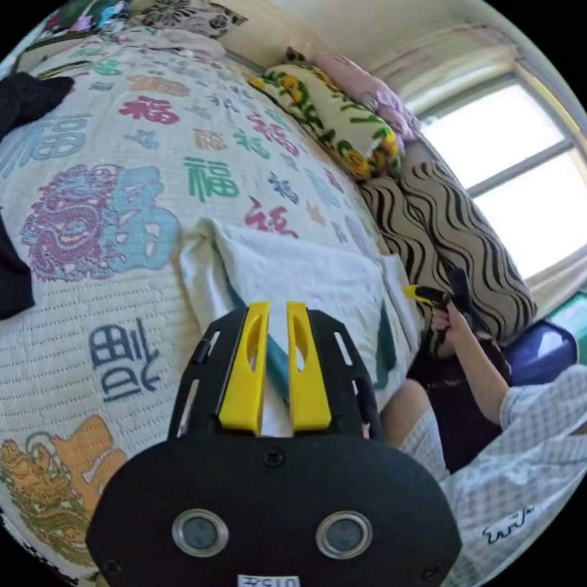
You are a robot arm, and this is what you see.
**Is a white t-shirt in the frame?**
yes

